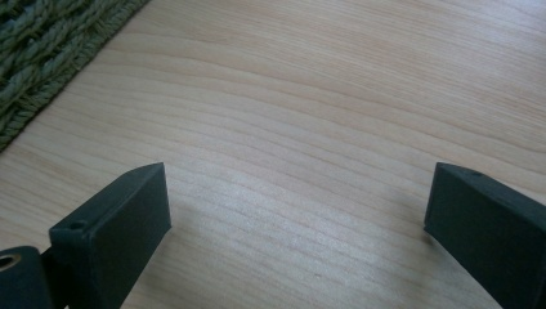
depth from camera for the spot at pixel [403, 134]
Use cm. 12.1 centimetres
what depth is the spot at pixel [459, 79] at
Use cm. 13.5 centimetres
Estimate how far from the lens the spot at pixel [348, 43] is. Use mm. 146 millimetres
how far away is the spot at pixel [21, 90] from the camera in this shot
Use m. 0.113 metres
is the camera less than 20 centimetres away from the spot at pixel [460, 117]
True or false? true
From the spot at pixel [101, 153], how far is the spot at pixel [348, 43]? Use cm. 12.9 centimetres
